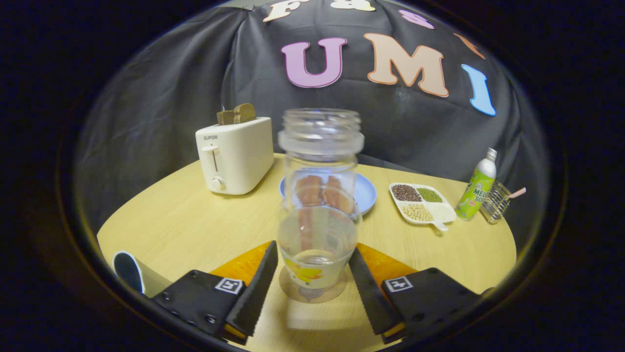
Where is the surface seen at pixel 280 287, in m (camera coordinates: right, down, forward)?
(-0.044, 0.149, 0.154)

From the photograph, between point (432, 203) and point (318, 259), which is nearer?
point (318, 259)

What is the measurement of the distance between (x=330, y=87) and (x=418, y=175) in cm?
49.8

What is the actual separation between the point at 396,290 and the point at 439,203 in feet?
1.090

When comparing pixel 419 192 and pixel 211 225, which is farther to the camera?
pixel 419 192

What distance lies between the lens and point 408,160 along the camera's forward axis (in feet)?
1.907

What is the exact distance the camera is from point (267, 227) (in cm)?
25.0

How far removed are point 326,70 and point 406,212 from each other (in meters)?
0.635

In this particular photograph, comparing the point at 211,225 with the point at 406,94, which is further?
the point at 406,94

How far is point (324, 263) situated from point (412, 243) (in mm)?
199

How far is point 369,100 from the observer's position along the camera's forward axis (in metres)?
0.509

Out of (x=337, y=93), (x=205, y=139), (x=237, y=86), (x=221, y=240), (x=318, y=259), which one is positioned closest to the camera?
(x=318, y=259)

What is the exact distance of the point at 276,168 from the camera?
45.9 cm

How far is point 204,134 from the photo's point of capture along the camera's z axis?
26.0 cm

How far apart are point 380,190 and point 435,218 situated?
0.153 m

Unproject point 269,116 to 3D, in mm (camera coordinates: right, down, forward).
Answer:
(-225, -369, 693)

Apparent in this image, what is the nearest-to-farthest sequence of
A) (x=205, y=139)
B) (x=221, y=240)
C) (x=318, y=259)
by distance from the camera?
(x=318, y=259), (x=221, y=240), (x=205, y=139)

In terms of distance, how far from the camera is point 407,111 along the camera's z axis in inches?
18.56

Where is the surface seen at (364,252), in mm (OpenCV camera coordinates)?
(41, 66, 117)

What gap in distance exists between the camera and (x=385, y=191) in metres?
0.345

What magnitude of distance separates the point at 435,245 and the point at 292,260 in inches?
9.94

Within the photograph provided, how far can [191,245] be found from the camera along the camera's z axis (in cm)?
19.2

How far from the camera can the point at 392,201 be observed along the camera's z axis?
0.310 metres
